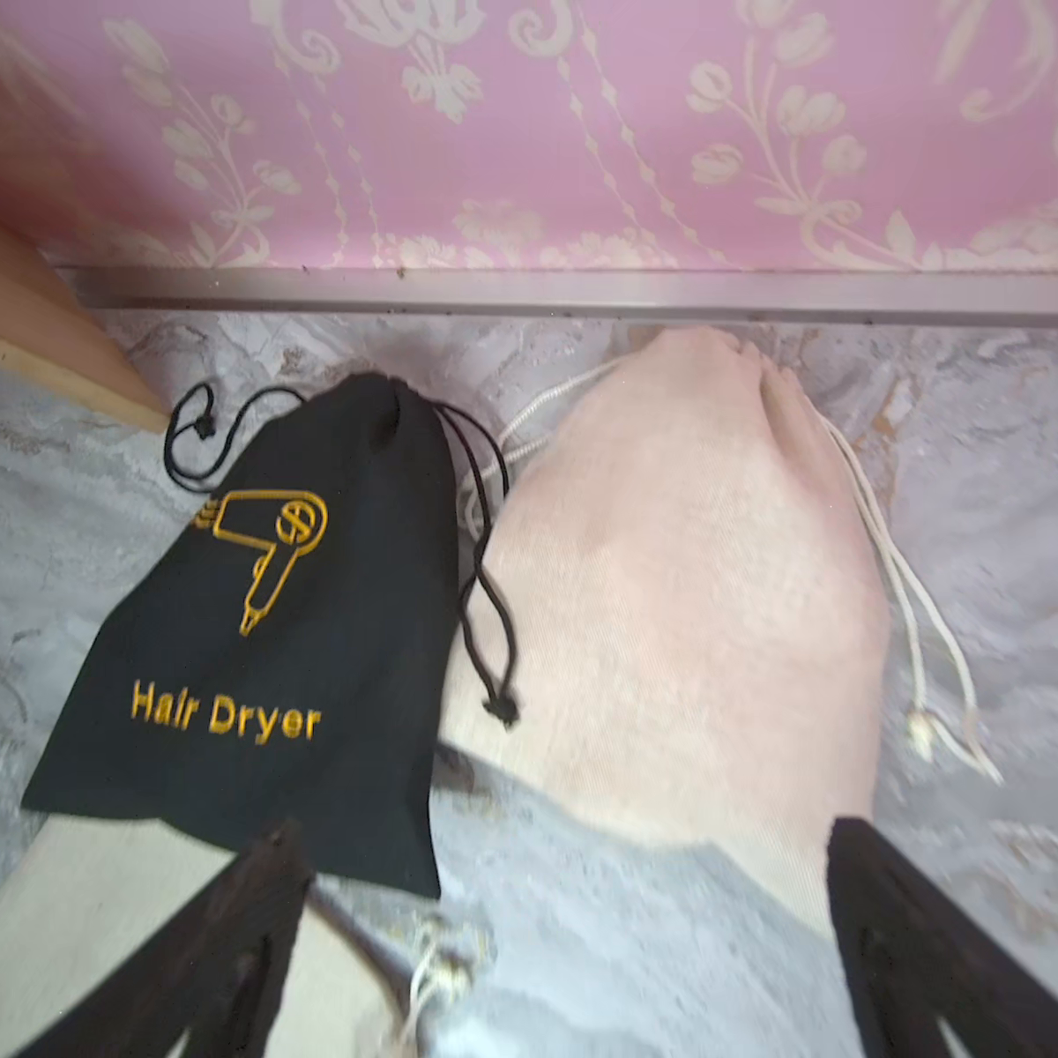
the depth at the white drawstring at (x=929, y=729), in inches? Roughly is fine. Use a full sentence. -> The range from the camera to the white drawstring at (x=929, y=729) is 10 in.
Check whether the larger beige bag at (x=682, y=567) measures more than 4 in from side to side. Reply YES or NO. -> YES
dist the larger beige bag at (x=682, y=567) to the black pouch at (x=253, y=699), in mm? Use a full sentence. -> The real-world distance between the larger beige bag at (x=682, y=567) and the black pouch at (x=253, y=699) is approximately 193 mm.
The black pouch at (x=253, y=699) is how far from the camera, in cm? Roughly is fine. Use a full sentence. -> The distance between the lens and the black pouch at (x=253, y=699) is 26 cm.
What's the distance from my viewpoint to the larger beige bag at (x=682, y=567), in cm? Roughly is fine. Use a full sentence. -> In camera coordinates, the larger beige bag at (x=682, y=567) has a depth of 23 cm.
